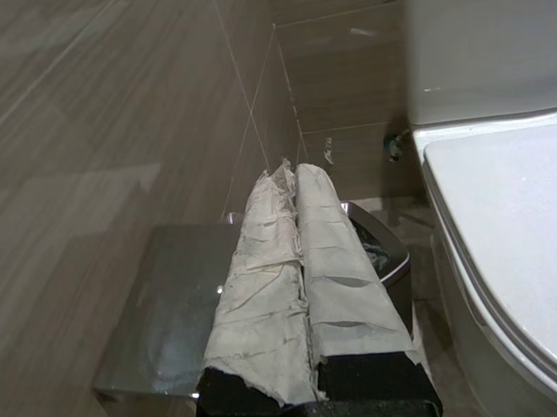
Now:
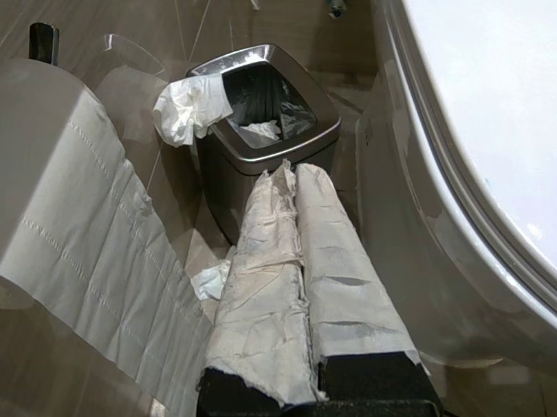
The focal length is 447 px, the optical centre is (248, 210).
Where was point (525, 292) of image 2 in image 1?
[551, 381]
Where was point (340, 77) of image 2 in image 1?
[410, 200]
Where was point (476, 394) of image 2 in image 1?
out of view
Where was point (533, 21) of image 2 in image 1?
[531, 175]
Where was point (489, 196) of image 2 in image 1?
[510, 315]
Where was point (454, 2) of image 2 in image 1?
[470, 169]
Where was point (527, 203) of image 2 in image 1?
[538, 317]
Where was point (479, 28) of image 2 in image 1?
[491, 187]
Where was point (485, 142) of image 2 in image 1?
[503, 275]
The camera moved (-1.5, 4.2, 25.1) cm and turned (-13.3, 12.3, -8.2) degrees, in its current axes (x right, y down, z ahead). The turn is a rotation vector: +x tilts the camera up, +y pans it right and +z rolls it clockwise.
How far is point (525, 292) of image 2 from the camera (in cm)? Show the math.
Match in image 1: (551, 381)
Lens distortion: small
Corrected for the turn = (551, 381) rotated by (13.3, -12.3, 8.2) degrees = (398, 287)
Parallax in x = 398 − 525 = -127 px
Pixels from centre = 398 − 248 = 150 px
Depth = (focal length × move right − pixels from centre × move ahead) / parallax = (447 × (-1.5) − 150 × 25.1) / (-127) = (-670.5 − 3765) / (-127) = -4435.5 / (-127) = 34.9 cm
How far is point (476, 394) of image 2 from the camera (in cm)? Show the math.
Match in image 1: out of view, so can't triangulate
Depth by eye ≈ 70.9 cm
